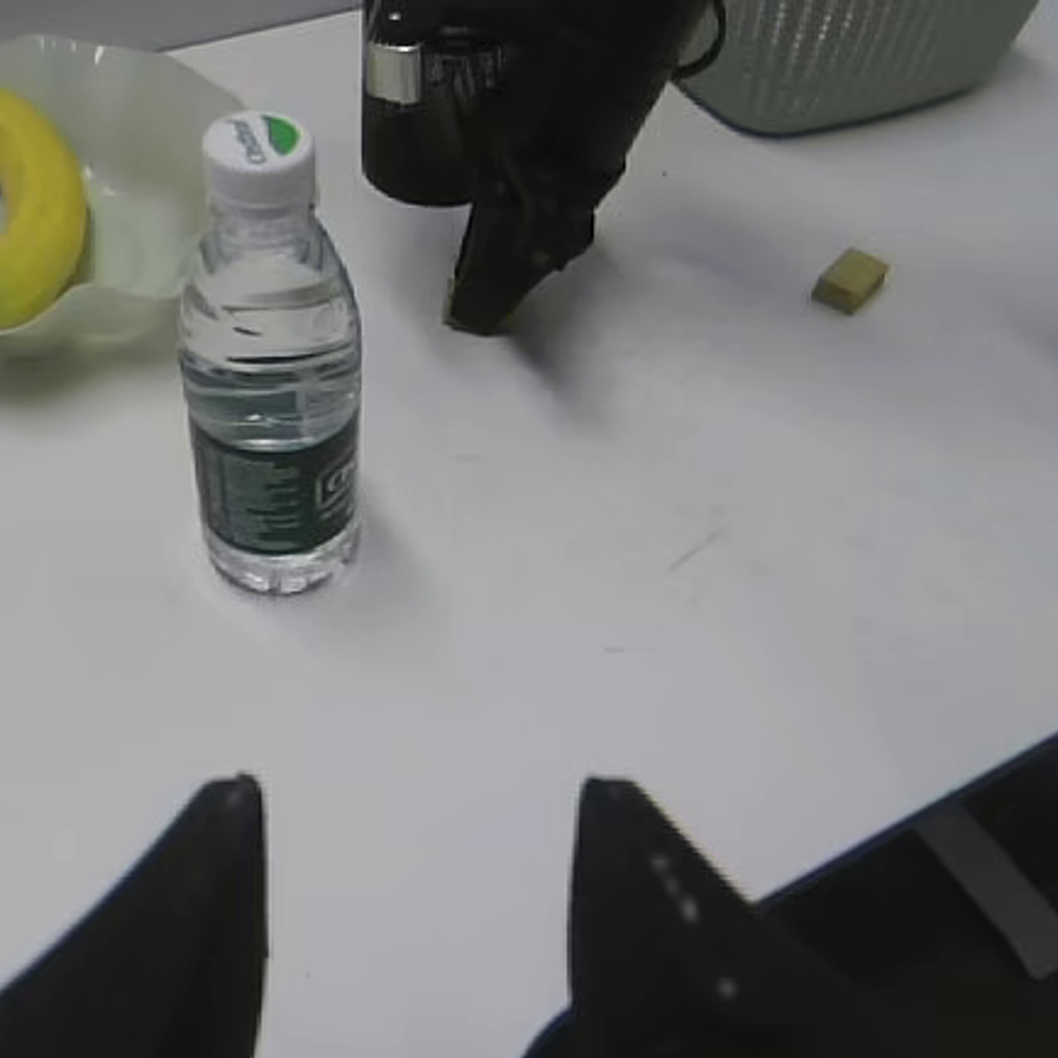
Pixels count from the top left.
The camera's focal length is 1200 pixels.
> Asked which side of the yellow eraser the bottle at [272, 323] is on, which answer would be a lie, left or right?
right
> For a vector drawn from the yellow eraser to the bottle at [272, 323] in image coordinates, does its horizontal component point left or right?
left
> Judging sizes from this photo as if everything were the same distance away, would you underestimate or overestimate the size of the bottle at [272, 323] relative to the yellow eraser?
overestimate
> With only the camera's flash as light, would the bottle at [272, 323] receive less flash light than the yellow eraser?
no
